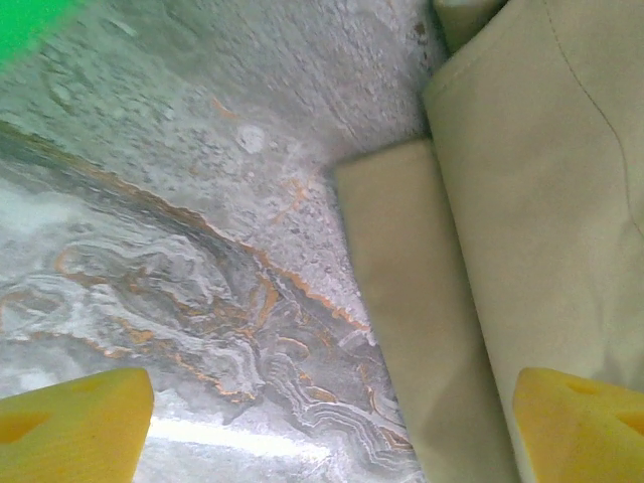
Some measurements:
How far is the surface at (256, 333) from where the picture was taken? about 0.162 metres
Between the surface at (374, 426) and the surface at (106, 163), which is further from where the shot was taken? the surface at (374, 426)
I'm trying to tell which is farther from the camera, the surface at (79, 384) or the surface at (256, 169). the surface at (256, 169)
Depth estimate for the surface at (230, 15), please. about 0.138 metres
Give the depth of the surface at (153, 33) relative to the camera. about 0.131 metres
